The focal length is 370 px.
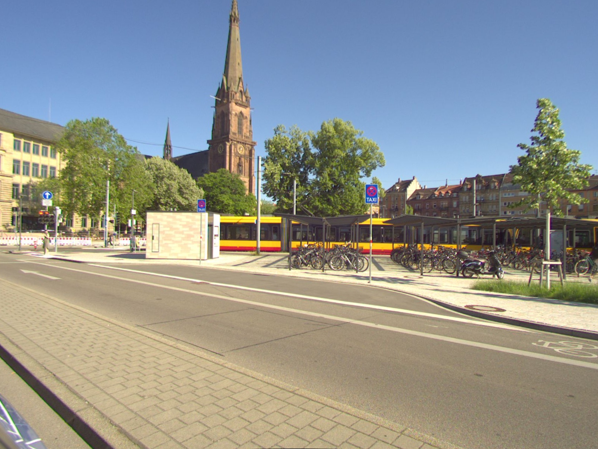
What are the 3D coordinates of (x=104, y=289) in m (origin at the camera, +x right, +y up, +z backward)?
(-5.38, -1.74, -10.33)

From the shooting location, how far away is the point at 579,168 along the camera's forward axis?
10646 mm

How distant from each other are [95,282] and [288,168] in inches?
2074

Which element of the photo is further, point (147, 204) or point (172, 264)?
point (147, 204)

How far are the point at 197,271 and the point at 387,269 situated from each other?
928cm

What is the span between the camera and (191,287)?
37.2 ft

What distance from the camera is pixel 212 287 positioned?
37.4 ft

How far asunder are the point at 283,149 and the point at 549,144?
5697cm

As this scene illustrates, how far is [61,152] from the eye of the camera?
64.8 meters

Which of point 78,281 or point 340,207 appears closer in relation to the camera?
point 78,281

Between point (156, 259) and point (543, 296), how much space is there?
64.0 feet

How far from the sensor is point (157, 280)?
43.4ft

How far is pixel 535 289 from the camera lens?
11.1 meters

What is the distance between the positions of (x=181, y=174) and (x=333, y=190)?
33.6 meters

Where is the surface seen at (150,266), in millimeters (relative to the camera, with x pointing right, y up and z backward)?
(-7458, -2046, -18651)

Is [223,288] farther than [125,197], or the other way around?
[125,197]

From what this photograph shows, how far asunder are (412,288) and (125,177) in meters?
61.9

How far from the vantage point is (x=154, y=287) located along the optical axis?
36.0 feet

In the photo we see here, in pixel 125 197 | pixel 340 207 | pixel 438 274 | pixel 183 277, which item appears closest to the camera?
pixel 183 277

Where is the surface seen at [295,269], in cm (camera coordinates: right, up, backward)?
(-14, -201, -1721)

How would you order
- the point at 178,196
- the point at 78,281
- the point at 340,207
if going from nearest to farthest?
1. the point at 78,281
2. the point at 340,207
3. the point at 178,196

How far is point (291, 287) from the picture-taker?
37.5 feet

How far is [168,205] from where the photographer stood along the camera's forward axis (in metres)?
76.0
